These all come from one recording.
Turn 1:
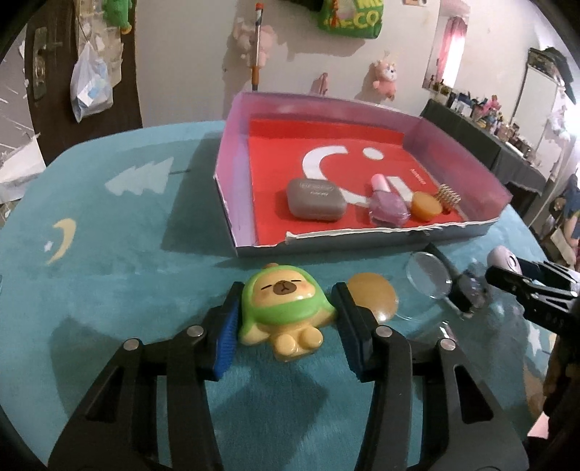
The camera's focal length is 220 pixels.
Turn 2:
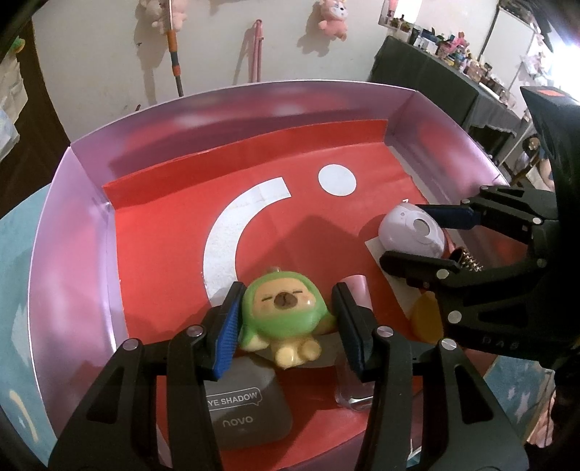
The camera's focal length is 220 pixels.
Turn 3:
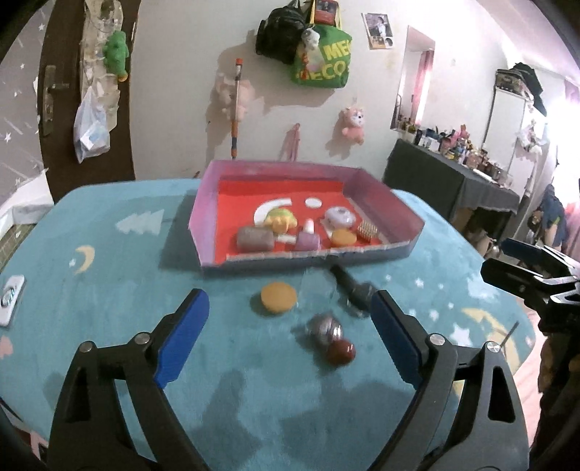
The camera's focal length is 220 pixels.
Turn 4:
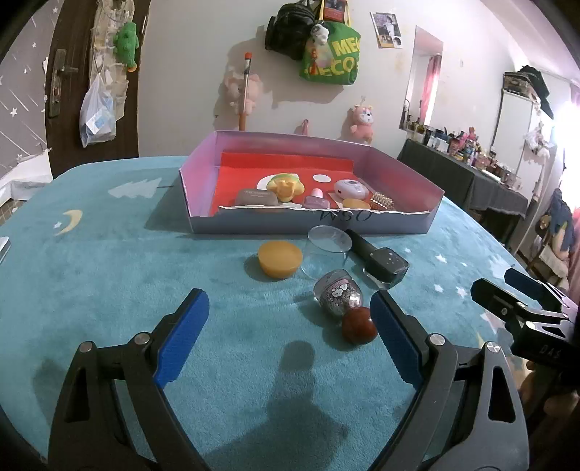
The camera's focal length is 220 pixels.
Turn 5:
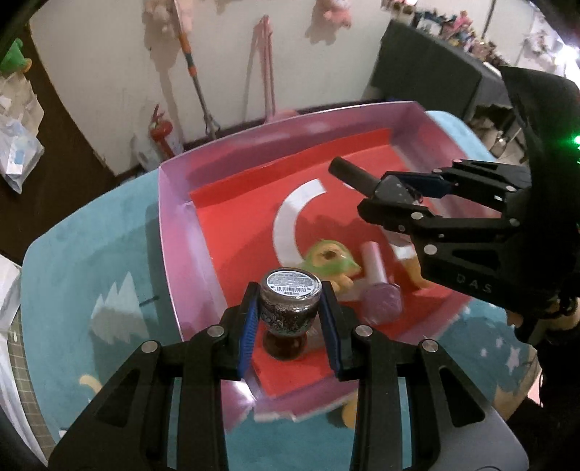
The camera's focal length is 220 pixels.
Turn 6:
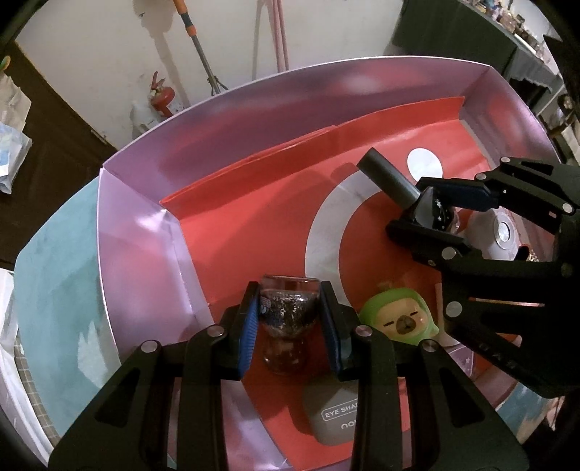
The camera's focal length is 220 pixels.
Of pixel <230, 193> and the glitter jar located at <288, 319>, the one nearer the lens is the glitter jar located at <288, 319>.
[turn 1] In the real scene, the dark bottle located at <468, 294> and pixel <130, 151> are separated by 43.6 cm, point to point.
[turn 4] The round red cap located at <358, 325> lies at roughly 12.9 cm from the camera.
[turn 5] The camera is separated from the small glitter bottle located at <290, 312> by 9.9 cm.
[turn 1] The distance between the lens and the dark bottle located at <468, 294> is 13.0 cm.
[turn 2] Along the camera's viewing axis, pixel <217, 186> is 16.0 cm out.
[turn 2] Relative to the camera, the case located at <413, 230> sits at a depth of 13.0 cm.
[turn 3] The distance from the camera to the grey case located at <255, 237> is 28.6 cm.
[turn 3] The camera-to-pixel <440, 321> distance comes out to 22.2 cm.
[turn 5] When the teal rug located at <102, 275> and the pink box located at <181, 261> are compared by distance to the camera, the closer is the pink box.
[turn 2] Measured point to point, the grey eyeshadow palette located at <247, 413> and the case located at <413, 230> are 14.2 cm apart.
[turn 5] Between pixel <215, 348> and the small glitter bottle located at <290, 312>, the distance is 4.1 cm.
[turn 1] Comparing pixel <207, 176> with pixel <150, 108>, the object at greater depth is pixel <150, 108>.
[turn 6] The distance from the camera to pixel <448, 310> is 6.6 cm.
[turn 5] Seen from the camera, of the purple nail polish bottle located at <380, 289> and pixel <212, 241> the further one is pixel <212, 241>.
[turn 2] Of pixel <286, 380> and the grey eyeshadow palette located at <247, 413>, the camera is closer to the grey eyeshadow palette located at <247, 413>.
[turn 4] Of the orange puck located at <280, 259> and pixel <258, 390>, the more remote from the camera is the orange puck located at <280, 259>.
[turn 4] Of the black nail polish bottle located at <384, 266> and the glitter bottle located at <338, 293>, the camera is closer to the glitter bottle.
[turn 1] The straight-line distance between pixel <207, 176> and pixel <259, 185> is 6.1 cm.
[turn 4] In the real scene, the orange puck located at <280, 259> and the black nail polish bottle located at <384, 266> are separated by 9.1 cm, point to point.
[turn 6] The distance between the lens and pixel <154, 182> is 11.3 cm.
